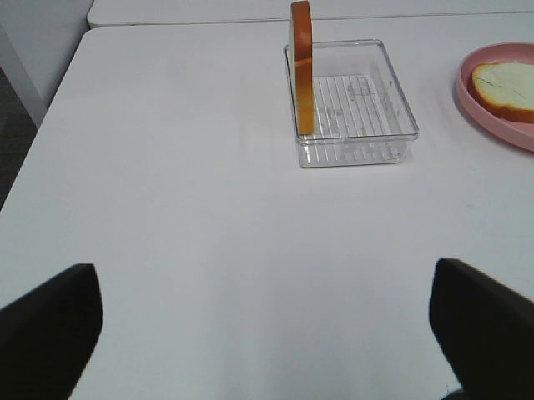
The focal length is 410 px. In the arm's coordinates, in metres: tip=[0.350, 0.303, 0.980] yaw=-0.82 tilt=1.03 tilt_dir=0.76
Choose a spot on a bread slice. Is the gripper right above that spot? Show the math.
Bread slice: at (301, 42)
Going straight down, the gripper lands: below the image
Offset right in the image: about 0.041 m
Offset up in the image: about 0.335 m
Image right, in the arm's axes = (cos(yaw), sin(yaw)) = (cos(-0.82), sin(-0.82)) = (0.682, -0.731)
Image up, in the arm's axes = (-sin(yaw), cos(yaw)) = (0.731, 0.682)
Move = offset right * image right + offset up * image up = 0.041 * (0.682, -0.731) + 0.335 * (0.731, 0.682) = (0.273, 0.198) m
Goal = tip + move = (0.350, 0.303) + (0.273, 0.198) = (0.623, 0.501) m
Length of the move = sqrt(0.273^2 + 0.198^2) = 0.337 m
Lined up (within 0.02 m)? 0.337 >= 0.02, so no
